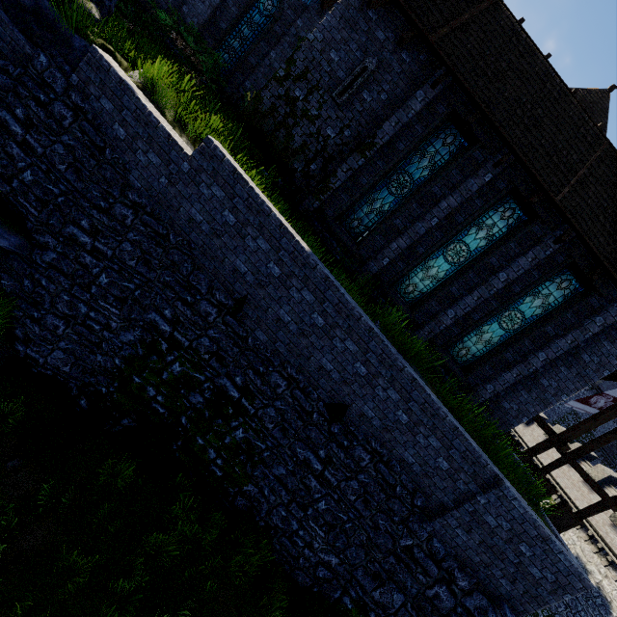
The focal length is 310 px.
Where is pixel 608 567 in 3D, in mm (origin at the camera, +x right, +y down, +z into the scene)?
(21842, 18826, 22438)

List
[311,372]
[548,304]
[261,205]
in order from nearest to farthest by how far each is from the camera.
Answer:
[261,205] < [311,372] < [548,304]

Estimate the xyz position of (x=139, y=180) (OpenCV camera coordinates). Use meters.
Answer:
(-3.82, -2.88, 6.96)

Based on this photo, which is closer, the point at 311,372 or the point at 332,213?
the point at 311,372

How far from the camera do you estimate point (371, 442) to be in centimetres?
740

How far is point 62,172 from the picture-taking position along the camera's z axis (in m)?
6.98

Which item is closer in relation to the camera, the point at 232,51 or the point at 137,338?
the point at 137,338

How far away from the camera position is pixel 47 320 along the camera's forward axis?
7.22 metres

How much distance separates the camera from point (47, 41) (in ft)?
22.5

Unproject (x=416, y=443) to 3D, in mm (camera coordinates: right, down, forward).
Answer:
(2552, 3187, 7258)

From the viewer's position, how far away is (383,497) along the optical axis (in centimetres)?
752

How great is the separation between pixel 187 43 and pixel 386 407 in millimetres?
12928

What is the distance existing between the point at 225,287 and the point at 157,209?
7.63ft

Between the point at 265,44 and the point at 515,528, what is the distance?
18157 mm

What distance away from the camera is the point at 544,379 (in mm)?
10883

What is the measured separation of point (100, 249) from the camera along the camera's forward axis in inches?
282

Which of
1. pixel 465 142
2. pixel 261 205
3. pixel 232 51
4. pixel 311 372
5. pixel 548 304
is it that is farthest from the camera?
pixel 232 51

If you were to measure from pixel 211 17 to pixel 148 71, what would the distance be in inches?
321

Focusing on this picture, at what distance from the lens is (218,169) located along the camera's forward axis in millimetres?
6621

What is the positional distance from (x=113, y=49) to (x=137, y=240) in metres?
5.43

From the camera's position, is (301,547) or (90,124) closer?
(90,124)

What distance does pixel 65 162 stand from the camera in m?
6.95

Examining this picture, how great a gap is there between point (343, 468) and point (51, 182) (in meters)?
9.52
